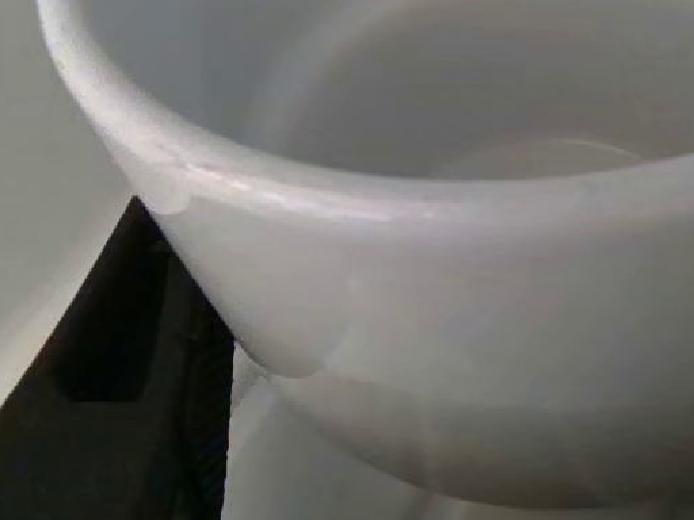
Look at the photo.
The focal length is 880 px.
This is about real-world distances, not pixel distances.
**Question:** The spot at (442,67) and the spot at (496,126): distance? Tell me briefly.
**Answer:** Estimated: 11 millimetres.

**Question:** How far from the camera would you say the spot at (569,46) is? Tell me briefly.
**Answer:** 117 millimetres.

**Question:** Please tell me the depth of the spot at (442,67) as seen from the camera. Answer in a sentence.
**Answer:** The depth is 119 millimetres.

